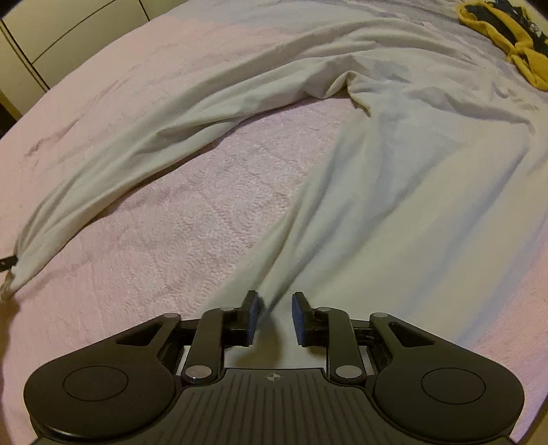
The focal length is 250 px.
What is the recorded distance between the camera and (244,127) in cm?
24.2

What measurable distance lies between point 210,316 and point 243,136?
19.2 centimetres

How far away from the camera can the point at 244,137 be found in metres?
0.235

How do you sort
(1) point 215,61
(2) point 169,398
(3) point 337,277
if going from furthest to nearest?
(1) point 215,61 → (3) point 337,277 → (2) point 169,398

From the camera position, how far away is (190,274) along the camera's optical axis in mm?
177

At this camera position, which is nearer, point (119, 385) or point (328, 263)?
point (119, 385)

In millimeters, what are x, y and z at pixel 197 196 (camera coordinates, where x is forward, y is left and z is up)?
(211, 62, 33)

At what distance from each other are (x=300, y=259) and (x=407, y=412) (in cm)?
12.5

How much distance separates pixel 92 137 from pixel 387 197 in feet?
1.289

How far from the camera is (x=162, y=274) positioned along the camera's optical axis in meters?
0.183

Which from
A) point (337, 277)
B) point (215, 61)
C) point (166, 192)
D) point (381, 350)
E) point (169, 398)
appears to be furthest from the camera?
point (215, 61)

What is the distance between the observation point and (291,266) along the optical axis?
16.0 centimetres

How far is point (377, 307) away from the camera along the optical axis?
5.54 inches

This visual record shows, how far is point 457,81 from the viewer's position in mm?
218

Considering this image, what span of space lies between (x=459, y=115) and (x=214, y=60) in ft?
1.114

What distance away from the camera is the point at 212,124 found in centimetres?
24.2

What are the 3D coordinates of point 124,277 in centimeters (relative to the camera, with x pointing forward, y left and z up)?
(19.0, 12.4, -3.6)

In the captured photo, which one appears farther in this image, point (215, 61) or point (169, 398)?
point (215, 61)

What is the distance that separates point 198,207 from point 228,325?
0.442 ft

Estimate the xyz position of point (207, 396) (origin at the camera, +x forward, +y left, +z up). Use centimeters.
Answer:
(4.8, 1.4, -3.7)

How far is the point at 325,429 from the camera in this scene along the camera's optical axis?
3.9 centimetres

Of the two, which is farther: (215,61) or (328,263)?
(215,61)

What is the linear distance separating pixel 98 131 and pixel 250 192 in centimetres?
28.8
